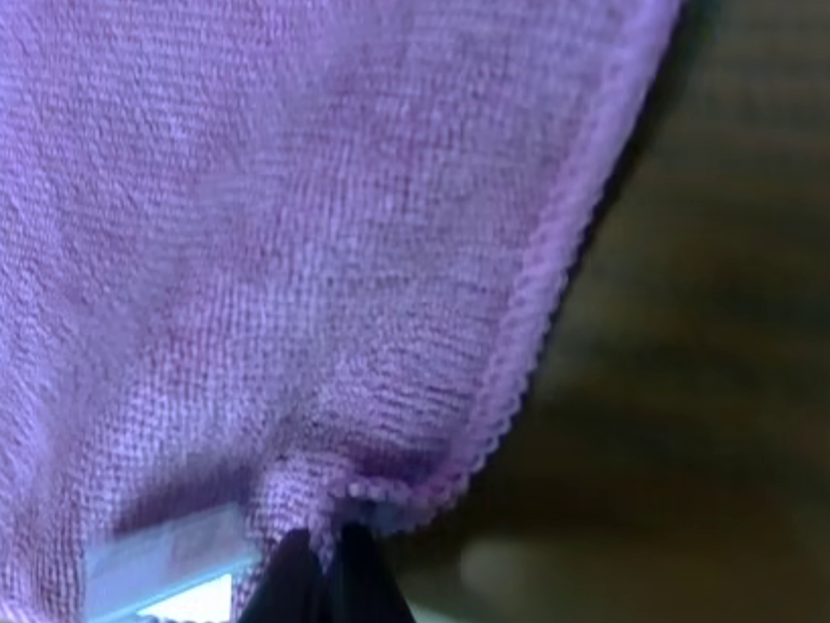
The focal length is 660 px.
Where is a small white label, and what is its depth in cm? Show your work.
Location: (161, 573)
Opposite edges: (155, 527), (173, 619)
Apparent size = sqrt((173 - 155)**2 + (619 - 527)**2) = 94 px
True size ~ 1.4 cm
Depth = focal length * true size / apparent size = 660 * 1.4 / 94 = 9.8 cm
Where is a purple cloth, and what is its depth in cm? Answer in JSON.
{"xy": [130, 230], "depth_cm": 10.1}
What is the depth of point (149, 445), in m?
0.10
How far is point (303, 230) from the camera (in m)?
0.09
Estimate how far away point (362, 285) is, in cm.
8.7
